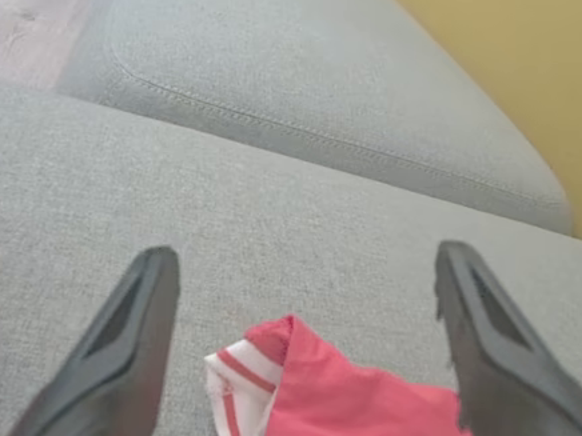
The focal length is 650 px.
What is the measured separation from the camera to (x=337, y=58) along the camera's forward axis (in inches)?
28.35

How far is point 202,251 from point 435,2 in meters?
1.14

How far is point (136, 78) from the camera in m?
0.58

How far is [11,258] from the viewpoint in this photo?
25.9 centimetres

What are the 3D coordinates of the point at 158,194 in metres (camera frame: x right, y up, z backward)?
(-0.068, 0.012, -0.338)

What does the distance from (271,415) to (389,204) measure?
251 mm

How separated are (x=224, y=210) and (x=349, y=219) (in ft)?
0.27

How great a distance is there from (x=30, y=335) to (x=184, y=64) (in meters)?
0.41

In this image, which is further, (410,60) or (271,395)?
(410,60)

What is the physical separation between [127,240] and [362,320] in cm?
11.3

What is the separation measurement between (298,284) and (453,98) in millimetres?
551

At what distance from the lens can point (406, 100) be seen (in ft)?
2.33

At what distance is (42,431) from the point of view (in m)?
0.07

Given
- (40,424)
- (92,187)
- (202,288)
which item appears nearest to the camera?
(40,424)

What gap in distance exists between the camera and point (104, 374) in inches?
3.17

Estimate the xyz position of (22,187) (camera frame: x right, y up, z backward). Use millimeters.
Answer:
(-124, 14, -303)

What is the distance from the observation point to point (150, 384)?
0.287 ft

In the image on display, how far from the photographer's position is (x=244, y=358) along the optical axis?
221 millimetres

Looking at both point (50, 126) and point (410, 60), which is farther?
point (410, 60)

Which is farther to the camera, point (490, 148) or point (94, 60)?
point (490, 148)

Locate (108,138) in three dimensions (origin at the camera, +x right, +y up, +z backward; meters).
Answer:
(-0.105, 0.046, -0.380)

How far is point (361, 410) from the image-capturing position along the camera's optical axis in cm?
21.3

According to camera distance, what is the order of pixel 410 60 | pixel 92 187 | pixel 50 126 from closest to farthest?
pixel 92 187 < pixel 50 126 < pixel 410 60
